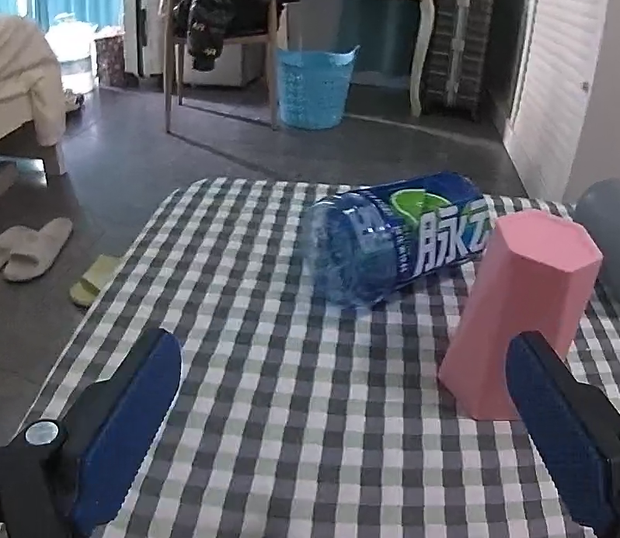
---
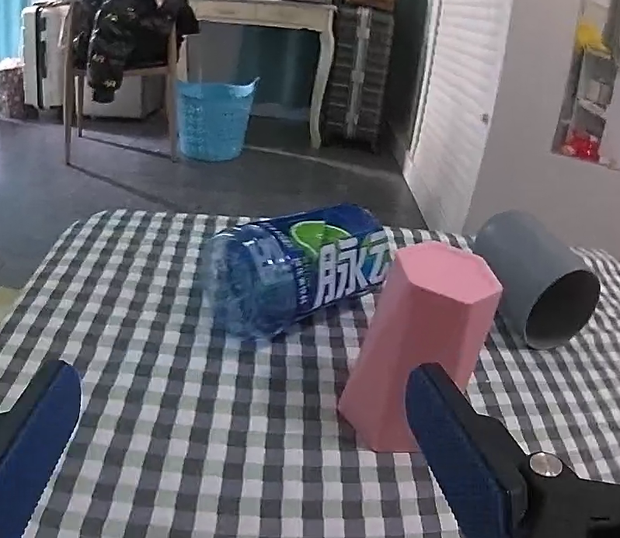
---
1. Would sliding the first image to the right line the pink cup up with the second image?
No.
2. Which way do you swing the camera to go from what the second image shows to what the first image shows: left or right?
Left.
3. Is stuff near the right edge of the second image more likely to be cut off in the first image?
Yes.
